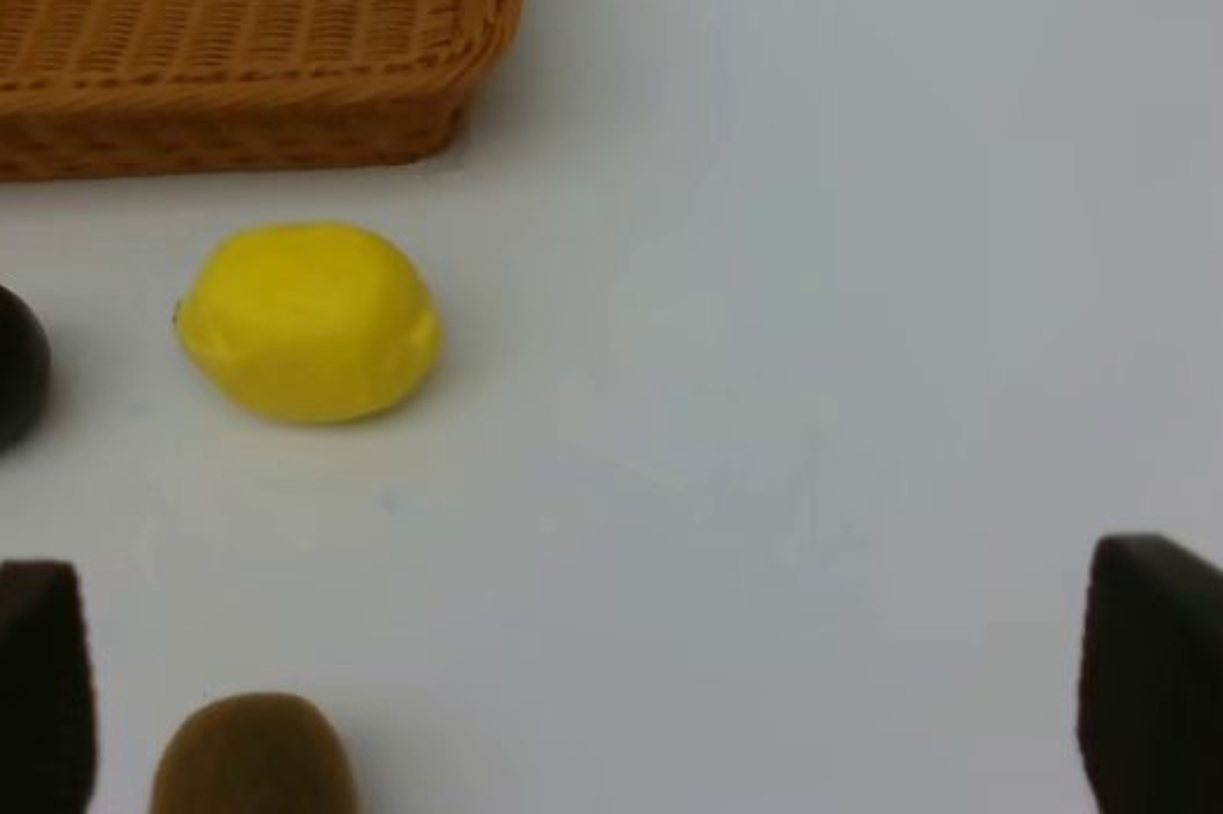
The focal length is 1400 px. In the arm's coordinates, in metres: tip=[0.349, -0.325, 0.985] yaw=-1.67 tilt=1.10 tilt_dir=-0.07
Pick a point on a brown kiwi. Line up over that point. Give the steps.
Brown kiwi: at (255, 754)
Where the gripper would land: below the picture
Gap right in the picture ≈ -0.090 m
Gap up in the picture ≈ 0.079 m
Picture right, in the arm's axes = (cos(yaw), sin(yaw)) = (cos(-1.67), sin(-1.67)) = (-0.099, -0.995)
Picture up, in the arm's axes = (-sin(yaw), cos(yaw)) = (0.995, -0.099)
Move = gap right × picture right + gap up × picture up = -0.090 × (-0.099, -0.995) + 0.079 × (0.995, -0.099) = (0.088, 0.082) m
Target = tip + move = (0.349, -0.325) + (0.088, 0.082) = (0.437, -0.243) m
Distance to move = √(0.088² + 0.082²) = 0.120 m
Lined up to begin with (within 0.02 m)? 0.120 ≥ 0.02, so no
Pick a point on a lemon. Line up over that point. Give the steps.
Lemon: at (309, 318)
Where the gripper would land: below the picture
Gap right in the picture ≈ -0.091 m
Gap up in the picture ≈ 0.216 m
Picture right, in the arm's axes = (cos(yaw), sin(yaw)) = (cos(-1.67), sin(-1.67)) = (-0.099, -0.995)
Picture up, in the arm's axes = (-sin(yaw), cos(yaw)) = (0.995, -0.099)
Move = gap right × picture right + gap up × picture up = -0.091 × (-0.099, -0.995) + 0.216 × (0.995, -0.099) = (0.224, 0.069) m
Target = tip + move = (0.349, -0.325) + (0.224, 0.069) = (0.573, -0.256) m
Distance to move = √(0.224² + 0.069²) = 0.234 m
Lined up to begin with (within 0.02 m)? 0.234 ≥ 0.02, so no
